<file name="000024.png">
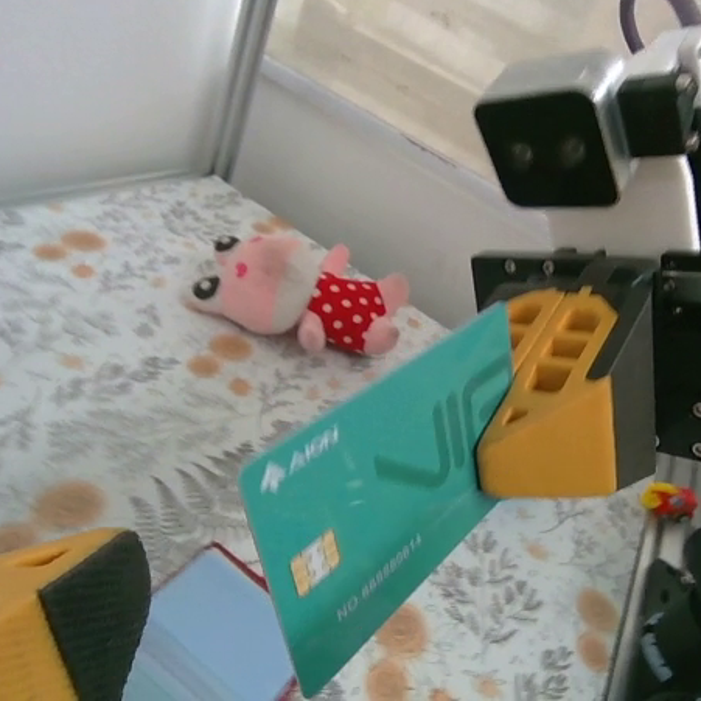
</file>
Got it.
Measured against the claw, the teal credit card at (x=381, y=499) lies left.
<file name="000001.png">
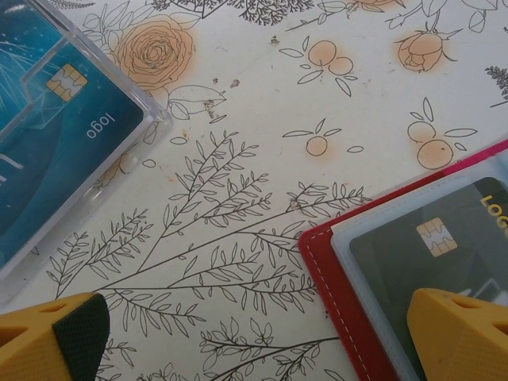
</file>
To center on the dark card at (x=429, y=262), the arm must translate right.
